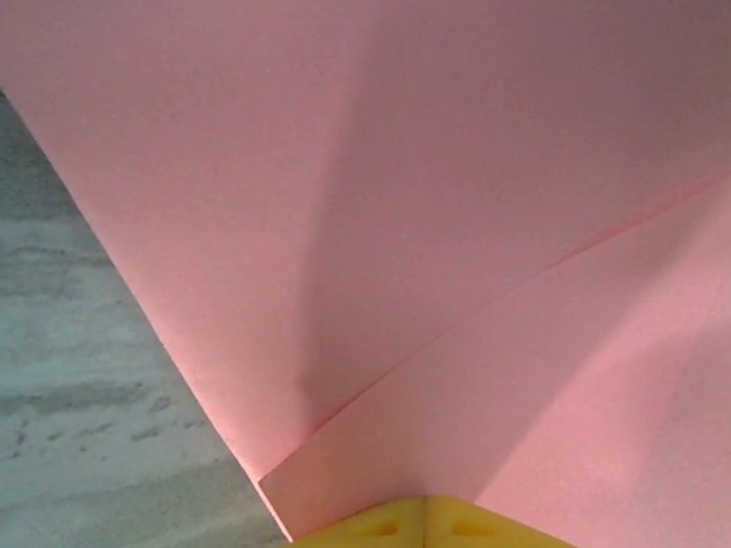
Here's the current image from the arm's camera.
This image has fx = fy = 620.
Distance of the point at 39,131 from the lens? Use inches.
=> 2.6 inches
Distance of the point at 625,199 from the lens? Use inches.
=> 3.7 inches
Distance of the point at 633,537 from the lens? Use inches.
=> 4.1 inches
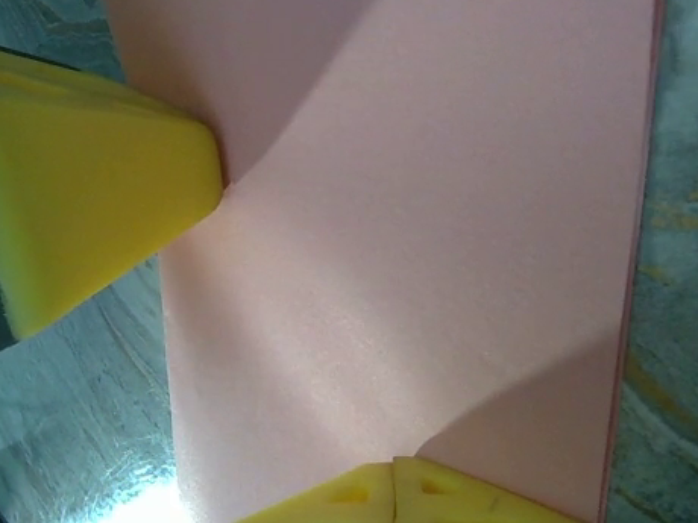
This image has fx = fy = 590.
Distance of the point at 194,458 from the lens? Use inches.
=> 5.7 inches
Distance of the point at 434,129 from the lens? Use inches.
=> 2.9 inches
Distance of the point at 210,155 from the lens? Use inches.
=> 4.1 inches
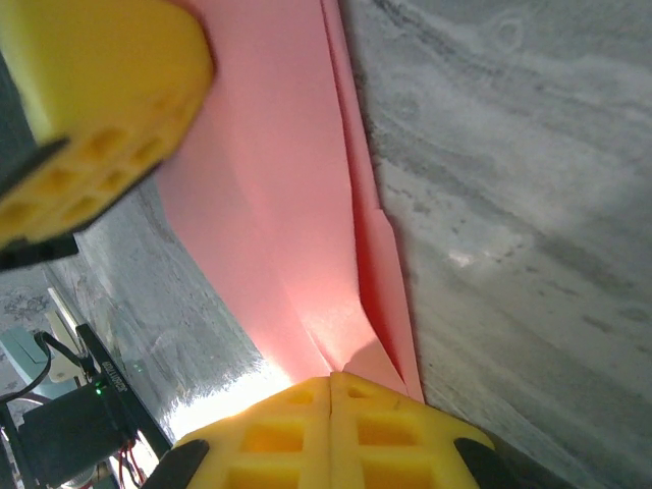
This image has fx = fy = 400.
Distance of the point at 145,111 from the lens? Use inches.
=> 3.2 inches
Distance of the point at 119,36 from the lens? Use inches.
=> 3.0 inches
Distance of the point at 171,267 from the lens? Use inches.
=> 6.2 inches
